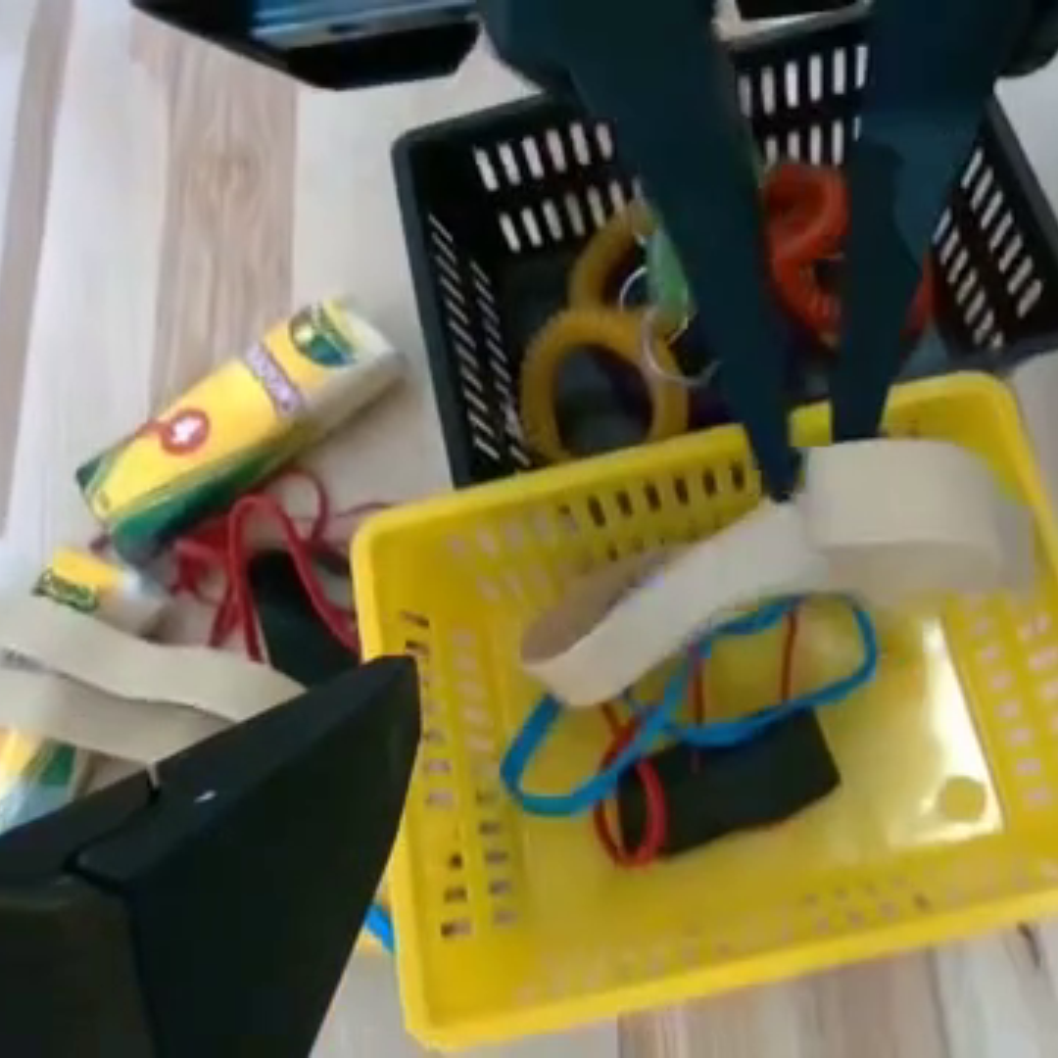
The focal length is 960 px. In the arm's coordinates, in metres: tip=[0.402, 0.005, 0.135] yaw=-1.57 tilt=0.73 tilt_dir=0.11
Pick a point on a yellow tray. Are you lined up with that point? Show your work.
Yellow tray: pixel (459, 880)
Going straight down, the gripper lands at: (762, 800)
Error right in the image ~ -0.067 m
Error up in the image ~ -0.019 m
Image right, in the arm's axes = (cos(yaw), sin(yaw)) = (cos(-1.57), sin(-1.57)) = (0.001, -1.000)
Image up, in the arm's axes = (-sin(yaw), cos(yaw)) = (1.000, 0.001)
Move = error right * image right + error up * image up = -0.067 * (0.001, -1.000) + (-0.019) * (1.000, 0.001) = (-0.019, 0.067) m
Goal = tip + move = (0.402, 0.005) + (-0.019, 0.067) = (0.383, 0.072) m
Distance to move = sqrt((-0.019)**2 + 0.067**2) = 0.070 m
Lined up (within 0.02 m)? 0.070 >= 0.02, so no
